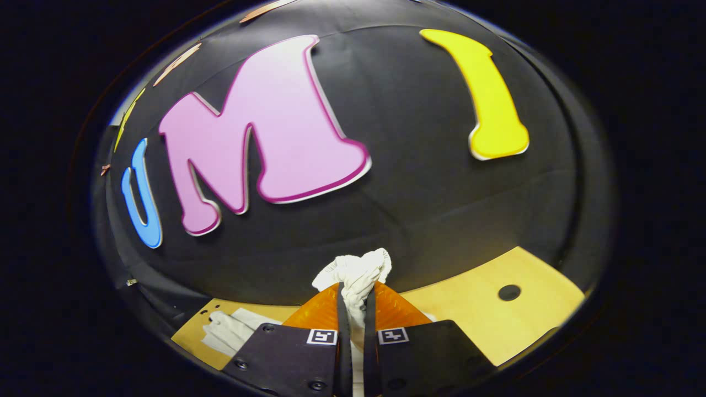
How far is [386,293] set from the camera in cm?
10.4

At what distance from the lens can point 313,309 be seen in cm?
8.7

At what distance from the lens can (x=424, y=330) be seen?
5.5 cm

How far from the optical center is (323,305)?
0.09m

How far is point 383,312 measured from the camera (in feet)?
0.27

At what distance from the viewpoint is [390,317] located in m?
0.07
